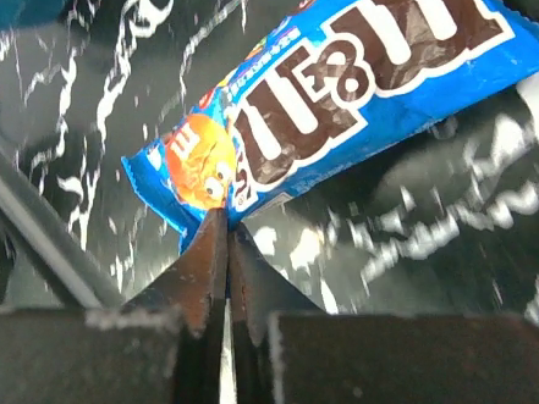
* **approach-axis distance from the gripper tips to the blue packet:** 0.8 in
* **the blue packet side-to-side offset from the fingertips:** Right 1.7 in
